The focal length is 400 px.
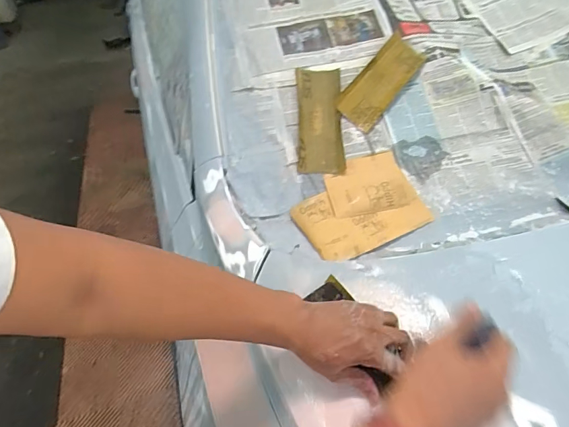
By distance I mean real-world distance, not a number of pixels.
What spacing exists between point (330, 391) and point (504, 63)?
2.533 ft

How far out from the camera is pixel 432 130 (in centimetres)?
79.5

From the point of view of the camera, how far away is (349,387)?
0.509 meters

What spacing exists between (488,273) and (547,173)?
11.64 inches

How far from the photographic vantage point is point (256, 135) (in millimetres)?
782

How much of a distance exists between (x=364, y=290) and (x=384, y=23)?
59.3 cm

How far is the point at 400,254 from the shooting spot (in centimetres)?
66.2

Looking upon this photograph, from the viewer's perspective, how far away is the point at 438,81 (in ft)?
2.701

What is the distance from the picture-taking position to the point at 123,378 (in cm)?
156.2

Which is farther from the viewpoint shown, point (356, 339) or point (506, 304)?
point (506, 304)

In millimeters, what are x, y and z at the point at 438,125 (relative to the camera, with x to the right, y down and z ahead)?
(309, -176, 798)

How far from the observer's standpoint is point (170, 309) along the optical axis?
365mm

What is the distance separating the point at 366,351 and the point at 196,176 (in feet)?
1.535

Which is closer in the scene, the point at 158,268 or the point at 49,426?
the point at 158,268

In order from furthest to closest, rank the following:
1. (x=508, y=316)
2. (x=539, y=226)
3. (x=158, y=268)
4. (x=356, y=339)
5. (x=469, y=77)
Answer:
(x=469, y=77), (x=539, y=226), (x=508, y=316), (x=356, y=339), (x=158, y=268)

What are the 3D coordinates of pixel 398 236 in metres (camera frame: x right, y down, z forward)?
(0.200, 0.041, 0.701)

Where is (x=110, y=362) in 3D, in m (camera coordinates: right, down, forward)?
(-0.671, 0.579, 1.601)

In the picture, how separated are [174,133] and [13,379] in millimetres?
1285

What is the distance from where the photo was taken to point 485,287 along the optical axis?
60.4 centimetres

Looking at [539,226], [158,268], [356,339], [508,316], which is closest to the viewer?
[158,268]

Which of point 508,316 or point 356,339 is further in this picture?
point 508,316

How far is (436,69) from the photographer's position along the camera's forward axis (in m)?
0.826

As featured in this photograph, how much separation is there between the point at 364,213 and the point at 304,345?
32.0cm
